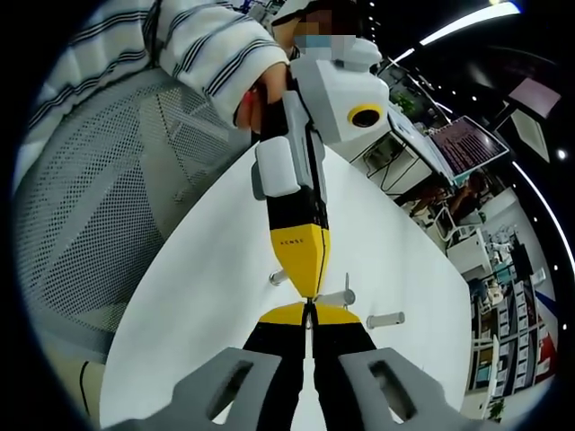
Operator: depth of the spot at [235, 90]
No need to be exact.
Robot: 12 cm.
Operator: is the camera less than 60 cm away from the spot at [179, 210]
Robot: Yes.
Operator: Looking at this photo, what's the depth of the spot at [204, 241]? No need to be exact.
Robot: 21 cm.
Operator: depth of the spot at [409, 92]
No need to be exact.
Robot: 362 cm.
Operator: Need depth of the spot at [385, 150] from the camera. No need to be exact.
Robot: 222 cm.
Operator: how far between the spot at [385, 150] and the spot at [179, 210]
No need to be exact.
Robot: 254 cm.
